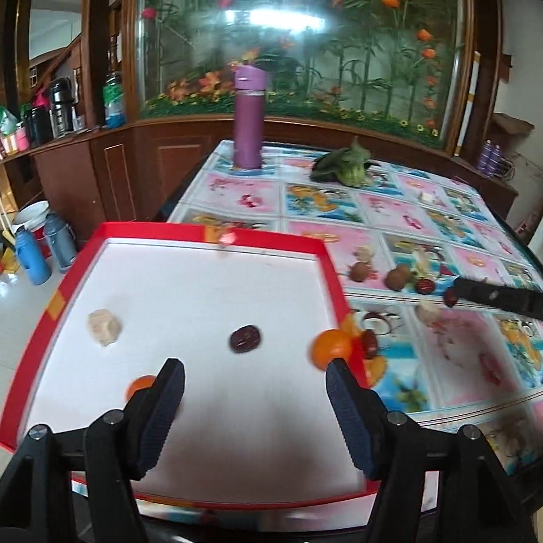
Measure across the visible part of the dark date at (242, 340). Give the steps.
Real span ≈ 2.8 cm
Edge pixels: (228, 345), (261, 334)
Span in pixels = √((261 - 228)² + (345 - 334)²) = 35 px
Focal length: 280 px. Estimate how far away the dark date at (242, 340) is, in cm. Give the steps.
Depth = focal length · real span / span in pixels = 280 · 2.8 / 35 = 22.4 cm
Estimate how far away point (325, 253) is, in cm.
29.8
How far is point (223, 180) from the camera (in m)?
0.479
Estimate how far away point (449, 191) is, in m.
0.569
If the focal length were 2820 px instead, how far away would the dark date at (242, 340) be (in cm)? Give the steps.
Depth = focal length · real span / span in pixels = 2820 · 2.8 / 35 = 225.6 cm
